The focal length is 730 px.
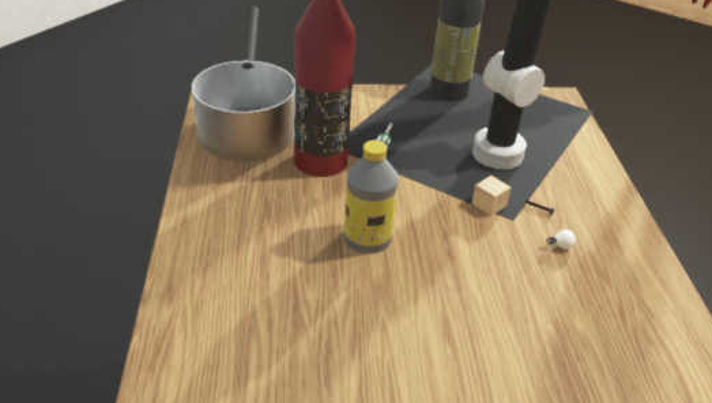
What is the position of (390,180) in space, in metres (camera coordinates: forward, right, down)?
(0.968, 0.045, -0.029)

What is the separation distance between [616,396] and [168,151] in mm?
2233

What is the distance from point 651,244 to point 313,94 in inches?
21.31

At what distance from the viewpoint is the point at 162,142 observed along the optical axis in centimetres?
284.7

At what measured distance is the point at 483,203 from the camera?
110.9 cm

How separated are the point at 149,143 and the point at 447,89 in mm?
1777

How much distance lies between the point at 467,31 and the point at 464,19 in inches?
0.98

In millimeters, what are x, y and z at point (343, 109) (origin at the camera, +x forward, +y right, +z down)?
(1100, -19, -140)

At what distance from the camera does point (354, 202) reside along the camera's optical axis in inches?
38.63

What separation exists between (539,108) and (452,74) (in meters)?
0.18

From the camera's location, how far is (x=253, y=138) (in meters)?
1.16

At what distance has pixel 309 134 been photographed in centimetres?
111.5

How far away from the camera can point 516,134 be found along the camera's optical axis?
119.0 cm

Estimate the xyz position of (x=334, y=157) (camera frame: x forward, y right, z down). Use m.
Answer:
(1.145, -0.035, -0.070)

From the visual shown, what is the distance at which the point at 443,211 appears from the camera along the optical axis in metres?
1.11

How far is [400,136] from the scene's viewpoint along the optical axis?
126.6 cm

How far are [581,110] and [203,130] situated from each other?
699 mm

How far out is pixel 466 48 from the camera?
1.30m
